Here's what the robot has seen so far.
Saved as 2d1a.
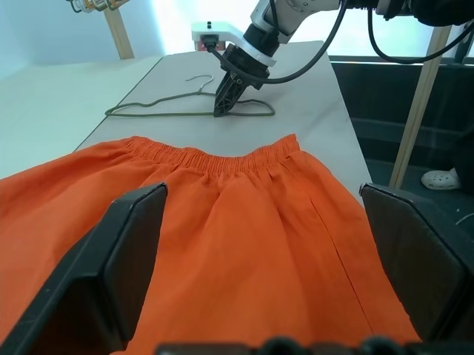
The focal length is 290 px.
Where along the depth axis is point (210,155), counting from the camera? About 35.4 centimeters
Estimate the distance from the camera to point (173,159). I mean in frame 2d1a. About 34.3 centimeters
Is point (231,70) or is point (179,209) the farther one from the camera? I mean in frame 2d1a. Point (231,70)
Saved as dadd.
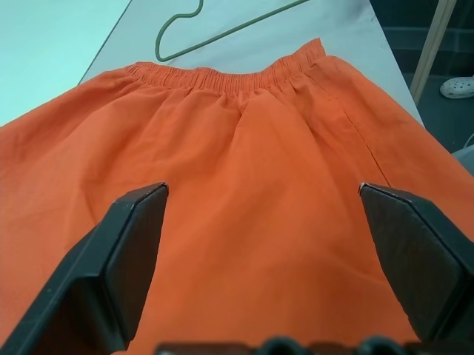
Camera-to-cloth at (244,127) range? About 24.7 centimeters
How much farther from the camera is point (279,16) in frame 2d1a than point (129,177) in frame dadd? 13.2 centimeters
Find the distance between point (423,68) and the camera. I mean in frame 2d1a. About 61.0 centimeters
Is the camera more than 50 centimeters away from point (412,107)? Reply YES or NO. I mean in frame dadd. NO
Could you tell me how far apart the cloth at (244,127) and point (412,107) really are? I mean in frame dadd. About 14.7 centimeters
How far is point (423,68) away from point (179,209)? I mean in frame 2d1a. About 62.0 centimeters
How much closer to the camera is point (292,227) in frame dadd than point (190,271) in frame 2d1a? 3.9 centimeters
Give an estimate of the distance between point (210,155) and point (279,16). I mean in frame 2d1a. About 19.6 centimeters
